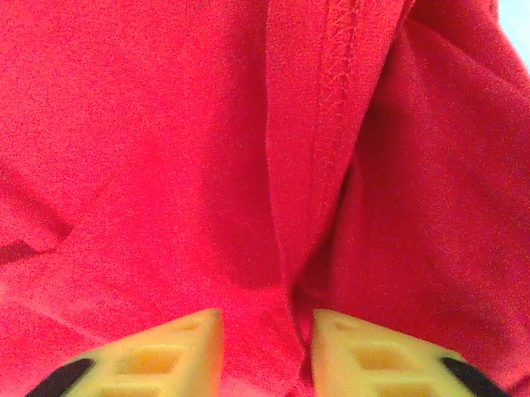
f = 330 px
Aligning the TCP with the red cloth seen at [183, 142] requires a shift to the left.
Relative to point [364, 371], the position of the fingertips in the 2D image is higher.
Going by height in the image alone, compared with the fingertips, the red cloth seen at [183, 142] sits higher.
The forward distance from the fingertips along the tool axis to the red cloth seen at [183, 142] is 4.0 cm.
